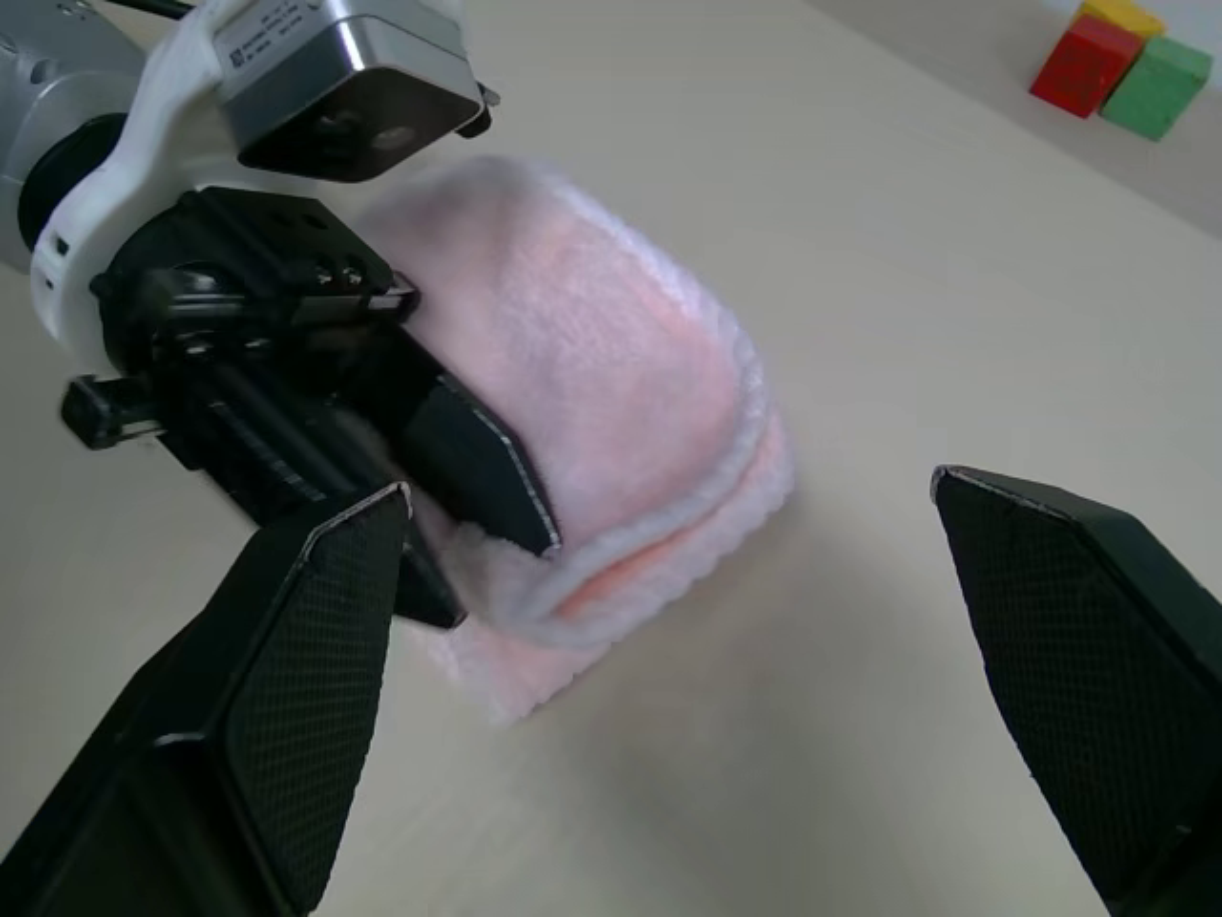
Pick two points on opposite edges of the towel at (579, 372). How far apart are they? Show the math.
Physical span ≈ 12.6 cm
Endpoints: (549, 169), (619, 638)
Span in pixels = √((619 - 549)² + (638 - 169)²) = 474 px
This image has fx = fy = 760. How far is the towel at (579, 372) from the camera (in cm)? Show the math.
Depth = focal length · physical span / span in pixels = 760 · 12.6 / 474 = 20.2 cm
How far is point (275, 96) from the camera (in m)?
0.13
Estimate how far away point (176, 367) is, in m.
0.14
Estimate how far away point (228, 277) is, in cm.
14.8
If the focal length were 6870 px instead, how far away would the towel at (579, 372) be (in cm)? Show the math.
Depth = focal length · physical span / span in pixels = 6870 · 12.6 / 474 = 182.6 cm
